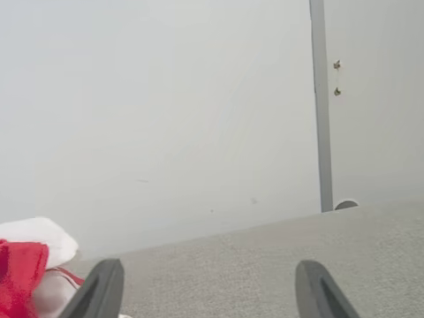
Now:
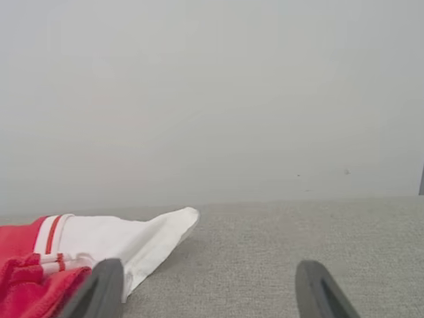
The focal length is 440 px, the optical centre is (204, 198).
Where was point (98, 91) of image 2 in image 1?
[8, 162]
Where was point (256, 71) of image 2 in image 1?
[155, 124]
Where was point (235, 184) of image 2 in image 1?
[154, 229]
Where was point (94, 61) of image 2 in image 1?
[0, 135]
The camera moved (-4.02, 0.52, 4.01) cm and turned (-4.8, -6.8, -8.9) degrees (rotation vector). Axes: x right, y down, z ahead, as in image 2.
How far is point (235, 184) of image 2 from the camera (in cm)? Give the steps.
Same point in image 1: (154, 229)
Lens distortion: small
Corrected for the turn = (154, 229) rotated by (4.8, 6.8, 8.9) degrees = (205, 188)
Shift in x = 205 - 235 = -30 px
Pixels from centre = 205 - 204 = 1 px
Depth = (focal length * move right - pixels from centre * move ahead) / shift = (440 * (-4.02) - 1 * 4.01) / (-30) = (-1768.8 - 4.01) / (-30) = -1772.81 / (-30) = 59.1 cm
